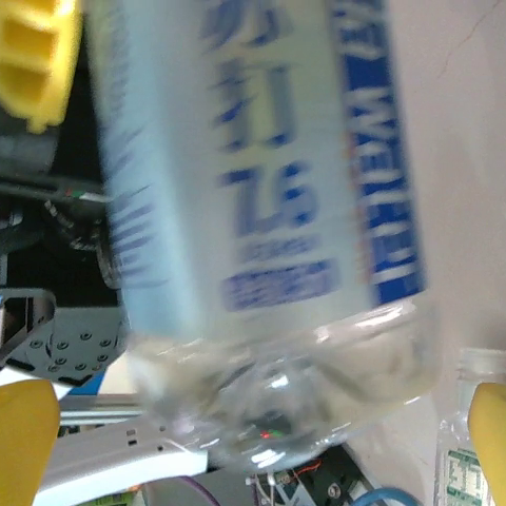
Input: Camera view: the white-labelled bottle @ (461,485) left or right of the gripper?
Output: right
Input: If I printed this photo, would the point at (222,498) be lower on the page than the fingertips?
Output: yes
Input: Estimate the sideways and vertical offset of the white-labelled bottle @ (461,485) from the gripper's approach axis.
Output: right: 14.4 cm and down: 21.1 cm
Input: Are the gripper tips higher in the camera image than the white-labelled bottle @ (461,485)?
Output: yes
